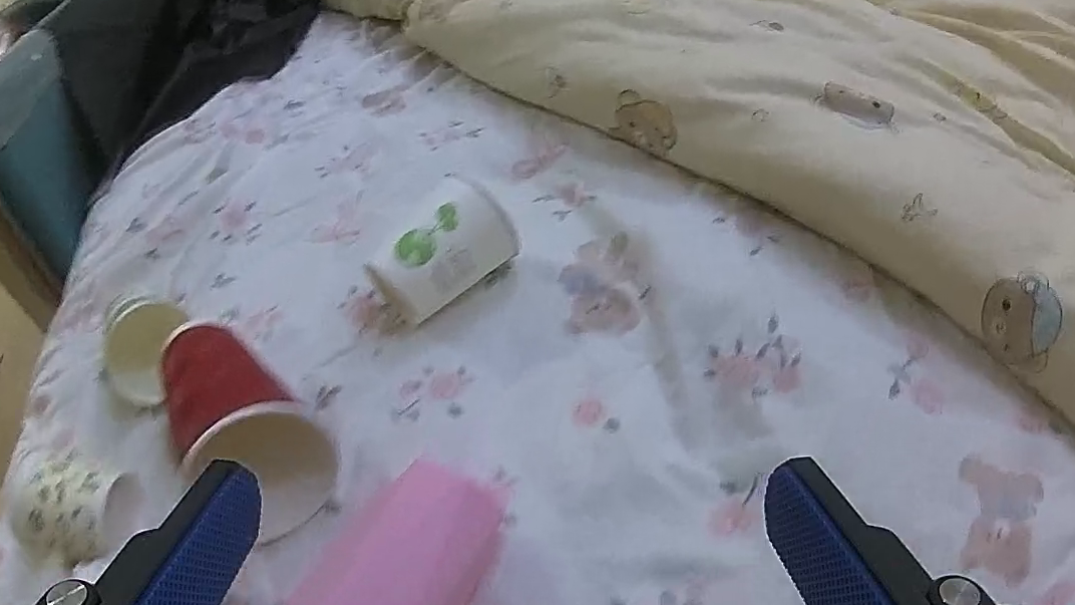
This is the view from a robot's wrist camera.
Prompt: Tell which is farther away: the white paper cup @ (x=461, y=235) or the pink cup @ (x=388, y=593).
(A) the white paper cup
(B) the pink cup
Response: (A)

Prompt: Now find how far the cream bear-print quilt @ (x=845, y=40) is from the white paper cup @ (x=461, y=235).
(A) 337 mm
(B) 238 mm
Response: (A)

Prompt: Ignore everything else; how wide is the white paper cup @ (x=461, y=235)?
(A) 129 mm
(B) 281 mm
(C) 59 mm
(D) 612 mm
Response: (C)

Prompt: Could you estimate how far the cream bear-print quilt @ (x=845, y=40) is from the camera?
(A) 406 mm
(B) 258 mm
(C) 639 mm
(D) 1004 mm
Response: (A)

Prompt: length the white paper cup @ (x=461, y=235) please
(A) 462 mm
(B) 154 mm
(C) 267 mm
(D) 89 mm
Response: (D)

